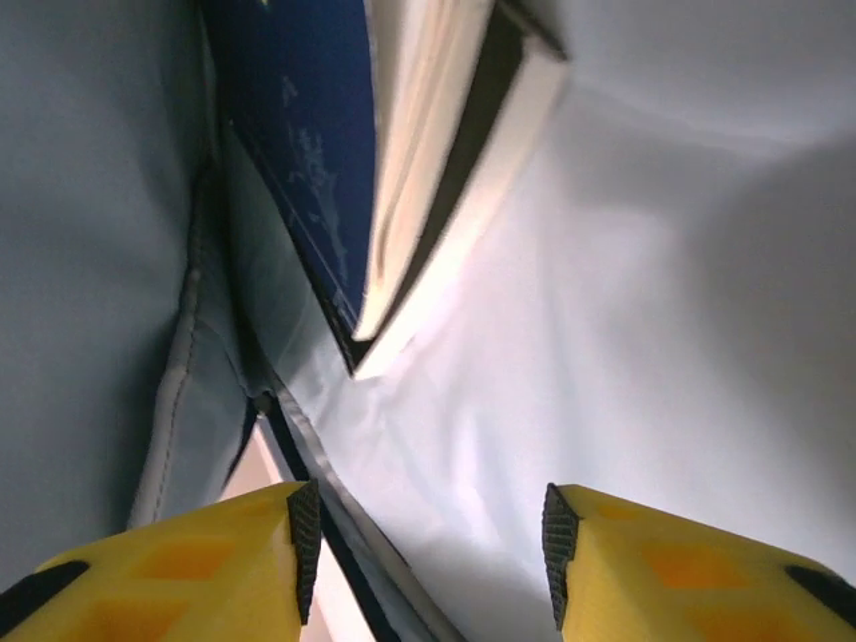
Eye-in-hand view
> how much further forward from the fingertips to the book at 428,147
73 mm or so.
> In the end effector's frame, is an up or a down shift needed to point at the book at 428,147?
Move up.
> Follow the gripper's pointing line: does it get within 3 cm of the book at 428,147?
no
